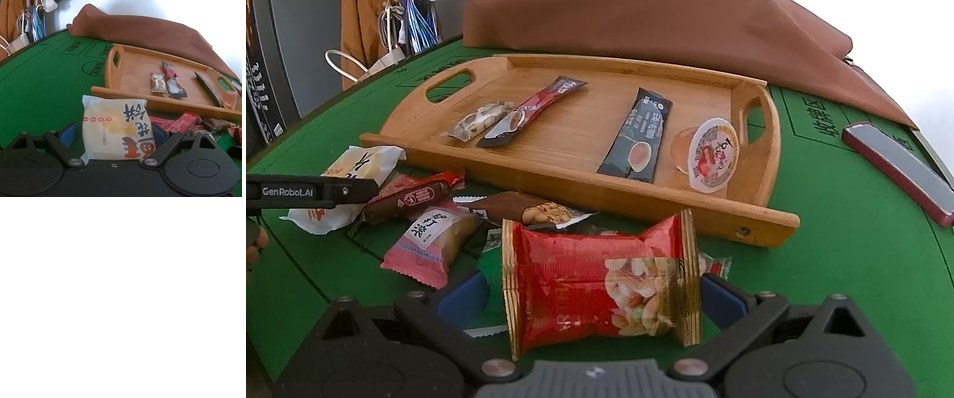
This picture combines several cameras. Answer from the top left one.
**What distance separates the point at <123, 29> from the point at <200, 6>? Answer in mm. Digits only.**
781

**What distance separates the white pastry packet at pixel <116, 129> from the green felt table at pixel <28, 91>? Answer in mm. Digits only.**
187

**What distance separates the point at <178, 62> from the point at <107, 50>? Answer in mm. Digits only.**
240

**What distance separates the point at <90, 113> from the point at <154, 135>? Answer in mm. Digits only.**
77

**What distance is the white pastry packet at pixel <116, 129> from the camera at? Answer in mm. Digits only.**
133

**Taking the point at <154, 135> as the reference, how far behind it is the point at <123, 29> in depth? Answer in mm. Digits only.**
337

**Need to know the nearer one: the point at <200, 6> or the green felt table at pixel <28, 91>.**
green felt table at pixel <28, 91>

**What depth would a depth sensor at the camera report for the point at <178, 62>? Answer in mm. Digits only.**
388

